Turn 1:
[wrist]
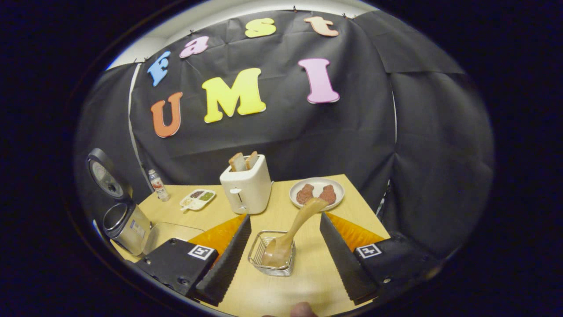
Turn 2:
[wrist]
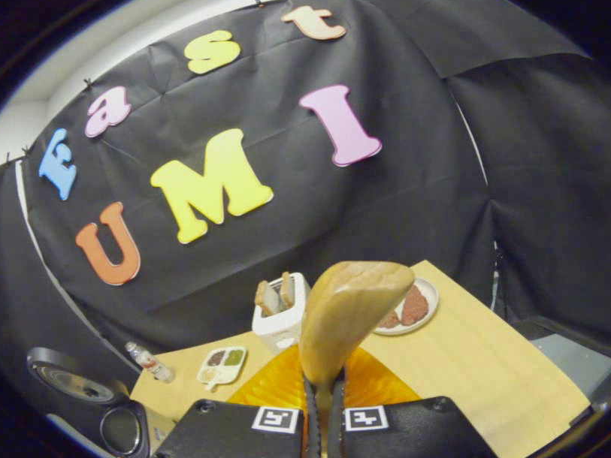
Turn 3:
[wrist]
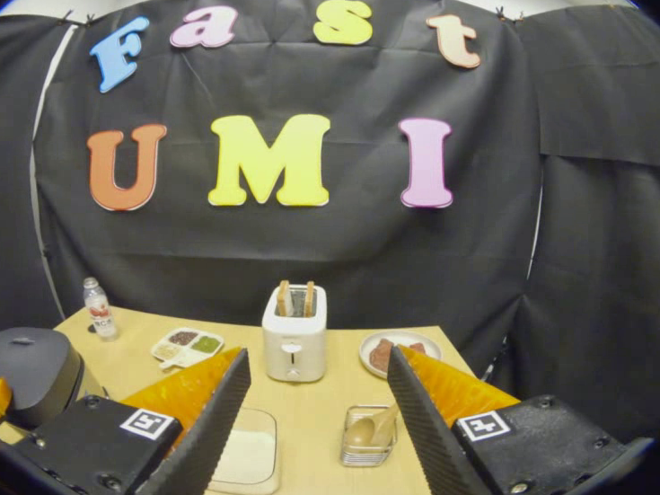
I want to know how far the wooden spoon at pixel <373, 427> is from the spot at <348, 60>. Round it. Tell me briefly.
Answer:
Looks like 100 cm.
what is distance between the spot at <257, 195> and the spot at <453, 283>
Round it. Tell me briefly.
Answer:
Around 67 cm, point to point.
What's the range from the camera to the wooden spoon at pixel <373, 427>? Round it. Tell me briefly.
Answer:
Close to 32 cm.
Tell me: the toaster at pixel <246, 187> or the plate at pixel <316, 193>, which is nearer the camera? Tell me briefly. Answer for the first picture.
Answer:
the toaster
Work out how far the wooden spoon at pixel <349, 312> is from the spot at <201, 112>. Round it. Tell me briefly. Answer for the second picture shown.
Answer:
~82 cm
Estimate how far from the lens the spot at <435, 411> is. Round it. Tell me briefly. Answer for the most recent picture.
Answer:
Roughly 8 cm.
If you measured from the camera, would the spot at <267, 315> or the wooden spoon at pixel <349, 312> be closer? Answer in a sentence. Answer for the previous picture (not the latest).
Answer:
It's the wooden spoon at pixel <349, 312>.
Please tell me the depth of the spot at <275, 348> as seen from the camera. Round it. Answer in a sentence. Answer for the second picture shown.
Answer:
The camera is 43 cm from the spot at <275, 348>.
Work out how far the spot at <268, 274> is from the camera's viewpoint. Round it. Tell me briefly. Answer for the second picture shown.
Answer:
Roughly 75 cm from the viewpoint.
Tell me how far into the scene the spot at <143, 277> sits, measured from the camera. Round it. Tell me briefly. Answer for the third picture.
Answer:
78 cm, roughly.
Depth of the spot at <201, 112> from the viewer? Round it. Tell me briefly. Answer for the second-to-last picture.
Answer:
Looks like 65 cm.
